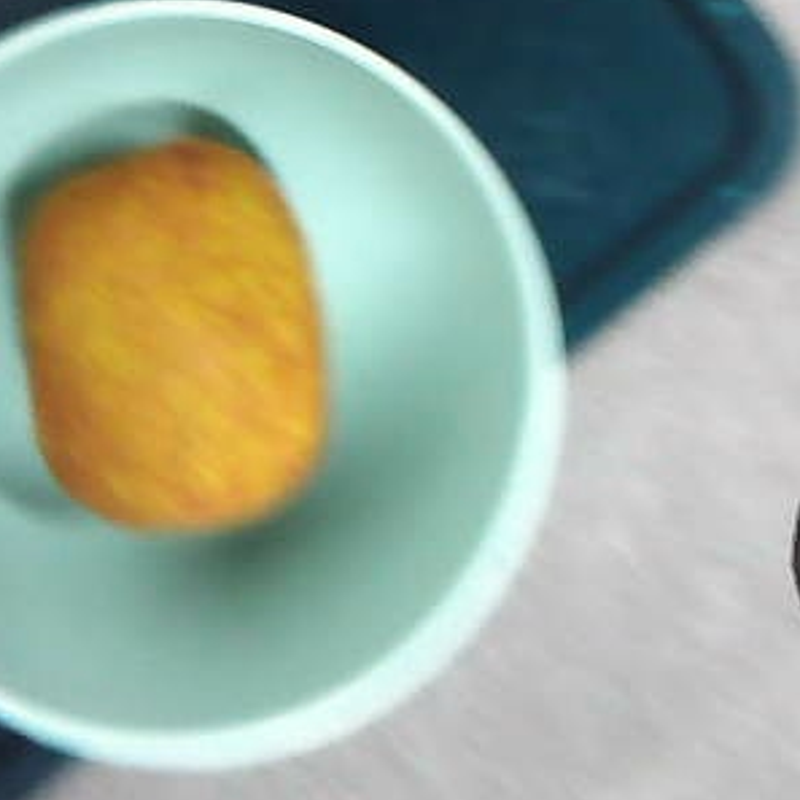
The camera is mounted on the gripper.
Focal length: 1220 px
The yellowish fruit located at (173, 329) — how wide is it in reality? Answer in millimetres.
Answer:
~52 mm
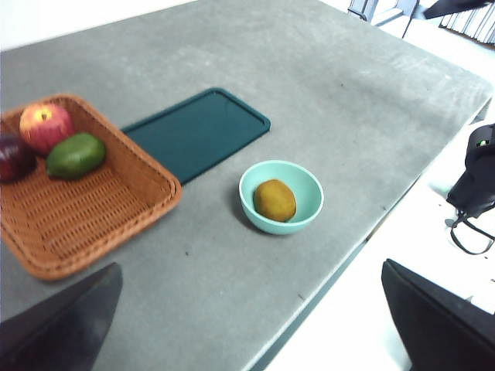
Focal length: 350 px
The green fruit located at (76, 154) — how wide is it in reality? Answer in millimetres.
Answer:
~55 mm
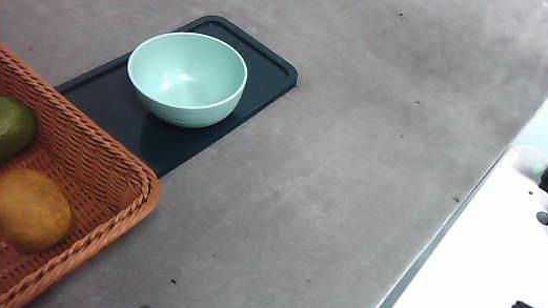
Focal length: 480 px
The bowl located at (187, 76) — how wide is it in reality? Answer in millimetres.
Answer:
~117 mm
